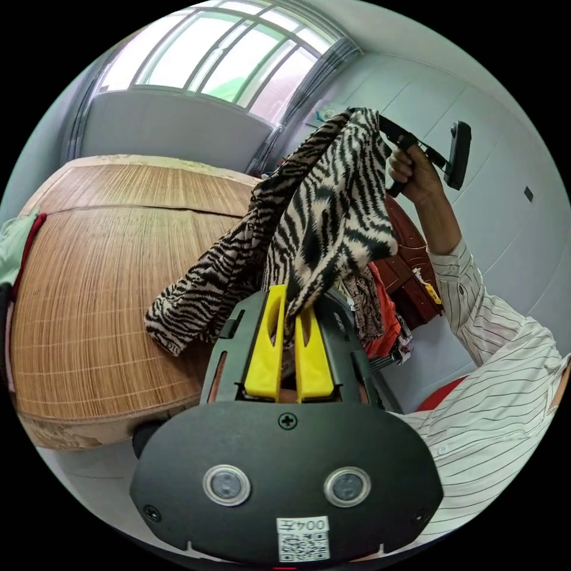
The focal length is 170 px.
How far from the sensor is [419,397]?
1207 mm

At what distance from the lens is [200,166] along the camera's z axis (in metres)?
1.120

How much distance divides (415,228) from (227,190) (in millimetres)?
1564

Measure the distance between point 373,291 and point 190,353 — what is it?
789 mm

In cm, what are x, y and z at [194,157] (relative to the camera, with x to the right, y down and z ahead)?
(-117.1, -164.8, 148.9)

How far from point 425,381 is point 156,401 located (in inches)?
79.19

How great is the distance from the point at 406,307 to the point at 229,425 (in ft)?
4.806

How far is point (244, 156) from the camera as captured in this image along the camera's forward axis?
188.3 cm

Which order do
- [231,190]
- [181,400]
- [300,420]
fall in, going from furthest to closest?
[231,190] → [181,400] → [300,420]

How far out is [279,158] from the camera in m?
2.111

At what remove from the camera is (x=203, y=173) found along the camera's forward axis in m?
1.072

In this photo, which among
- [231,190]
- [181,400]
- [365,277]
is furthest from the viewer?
[231,190]

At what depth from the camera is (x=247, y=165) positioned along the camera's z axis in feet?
6.625

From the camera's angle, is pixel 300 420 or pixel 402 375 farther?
pixel 402 375

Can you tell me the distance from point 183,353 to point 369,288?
31.52 inches

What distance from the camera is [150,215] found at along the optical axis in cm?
53.7

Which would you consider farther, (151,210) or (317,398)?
(151,210)

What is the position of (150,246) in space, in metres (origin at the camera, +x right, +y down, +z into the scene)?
(-0.485, -0.156, 0.461)

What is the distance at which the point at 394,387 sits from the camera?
1.391 m

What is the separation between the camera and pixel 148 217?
20.61 inches

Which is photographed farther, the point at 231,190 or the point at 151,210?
the point at 231,190

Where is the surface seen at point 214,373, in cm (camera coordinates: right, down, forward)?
(-3.3, 3.7, 6.6)

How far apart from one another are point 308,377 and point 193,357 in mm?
391
